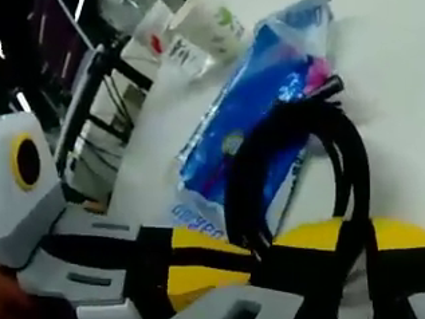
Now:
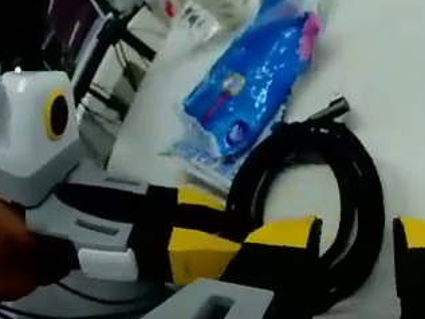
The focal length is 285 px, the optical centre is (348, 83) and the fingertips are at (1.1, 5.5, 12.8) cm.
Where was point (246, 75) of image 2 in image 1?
[244, 131]
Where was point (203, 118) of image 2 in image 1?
[201, 189]
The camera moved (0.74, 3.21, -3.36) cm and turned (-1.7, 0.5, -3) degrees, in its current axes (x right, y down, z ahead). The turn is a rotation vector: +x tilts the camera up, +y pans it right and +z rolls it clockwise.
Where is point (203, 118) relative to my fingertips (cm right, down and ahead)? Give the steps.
Match in image 1: (201, 189)
Lens distortion: too large to triangulate
Depth ≈ 20.7 cm
Right of the camera ≈ -11.7 cm
Down from the camera ≈ 2.8 cm
Offset = (right, down, depth) - fingertips = (-11.7, 2.8, 20.7) - (1.1, 5.5, 12.8) = (-12.8, -2.7, 7.9) cm
Would the fingertips close on that exact spot? no
